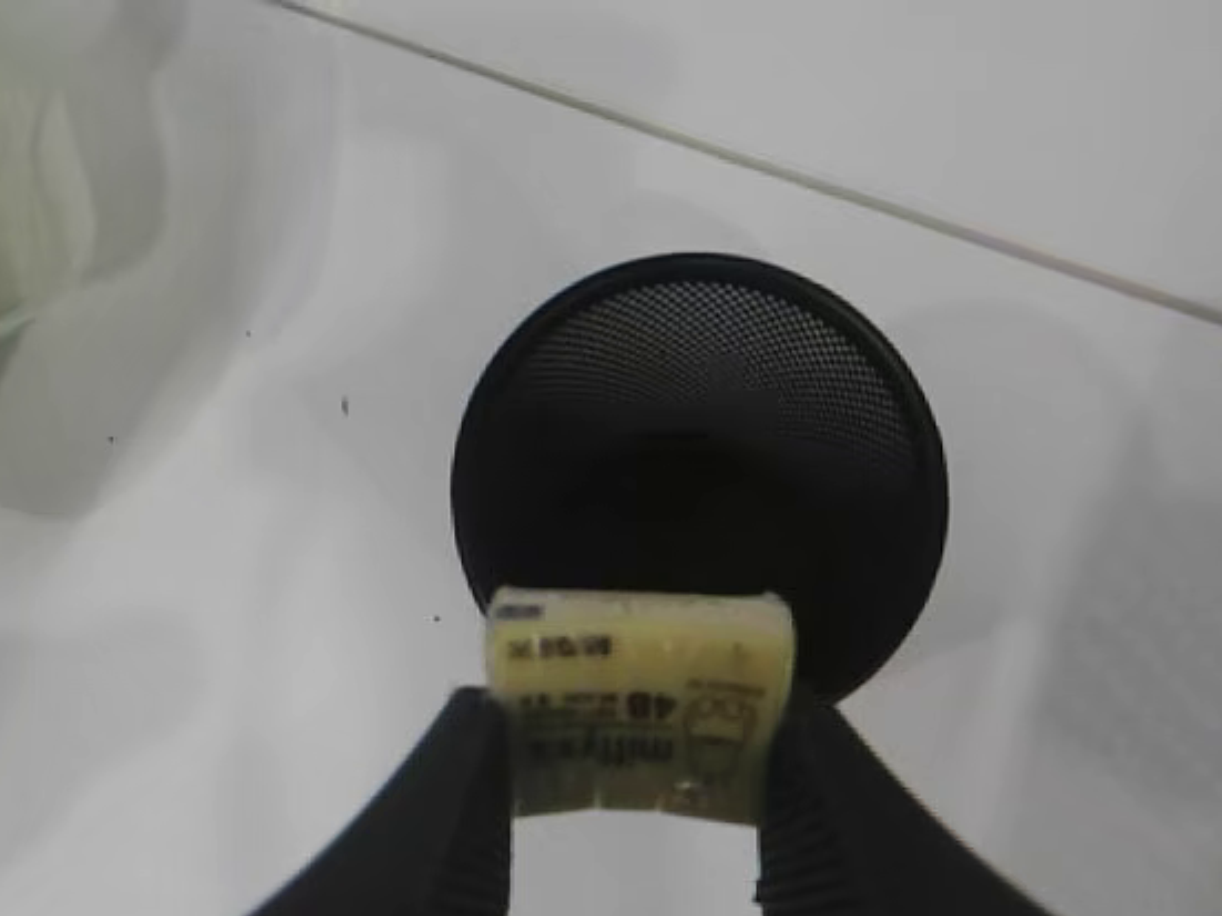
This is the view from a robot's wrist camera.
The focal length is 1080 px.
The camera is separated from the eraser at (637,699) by 0.112 m.
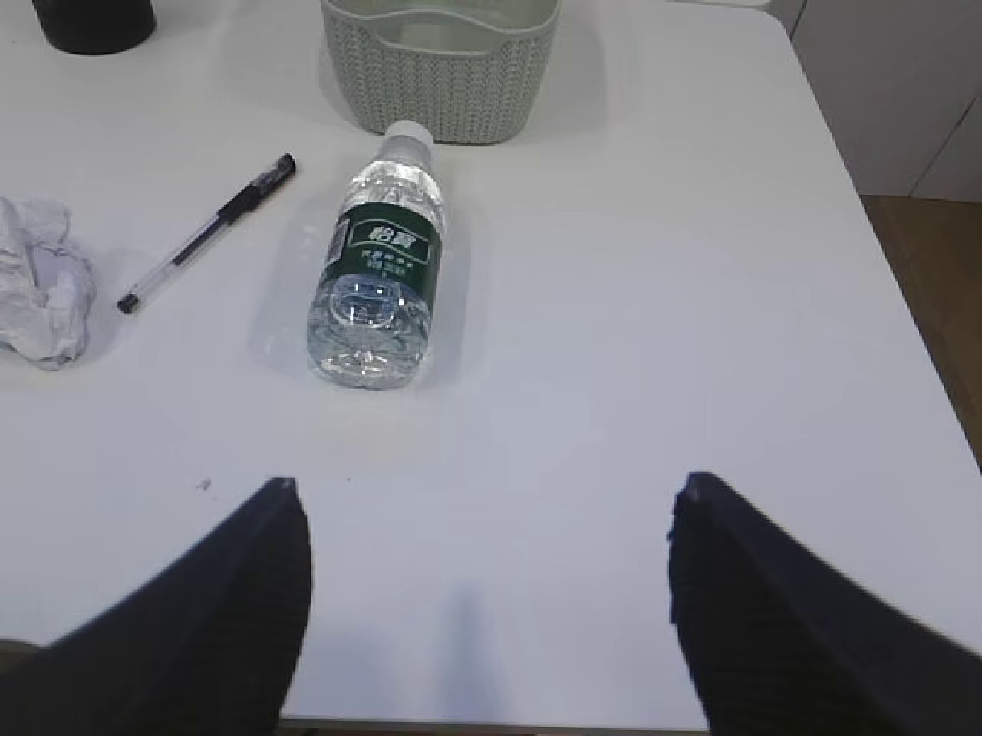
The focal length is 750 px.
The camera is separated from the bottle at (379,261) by 0.372 m.
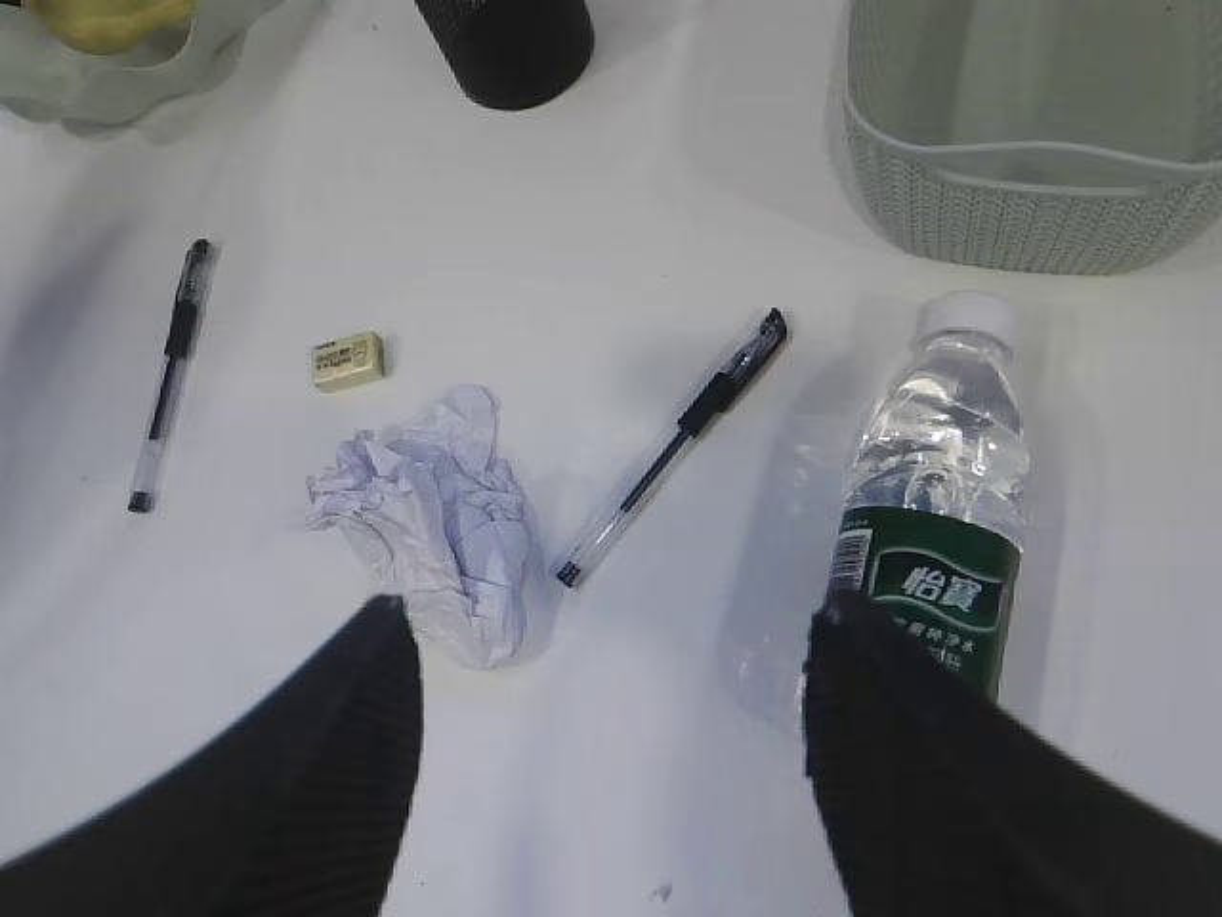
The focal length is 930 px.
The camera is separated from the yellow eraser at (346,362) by 0.451 m.
